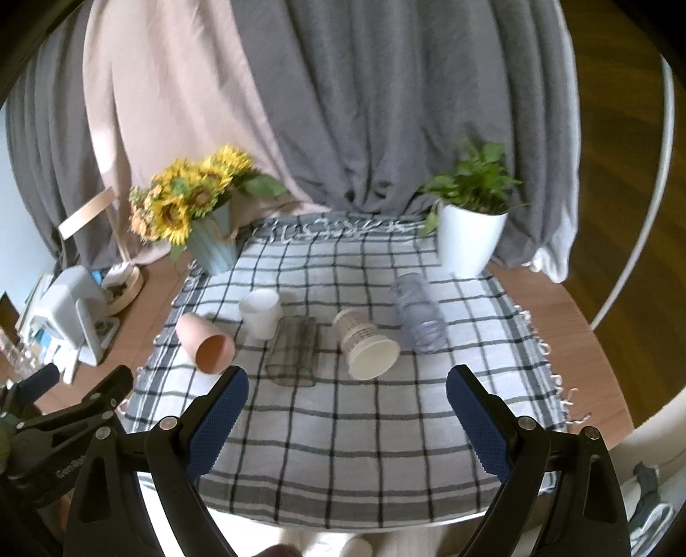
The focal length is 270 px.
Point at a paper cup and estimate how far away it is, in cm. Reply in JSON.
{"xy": [366, 342], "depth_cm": 32.7}
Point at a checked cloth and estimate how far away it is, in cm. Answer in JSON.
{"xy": [351, 429], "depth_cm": 30.7}
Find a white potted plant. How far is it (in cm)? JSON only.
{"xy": [469, 223], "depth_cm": 41.3}
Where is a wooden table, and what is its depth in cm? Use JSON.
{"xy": [553, 325], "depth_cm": 40.0}
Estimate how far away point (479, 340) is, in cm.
39.1
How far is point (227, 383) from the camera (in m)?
0.093
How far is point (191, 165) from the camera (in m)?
0.411
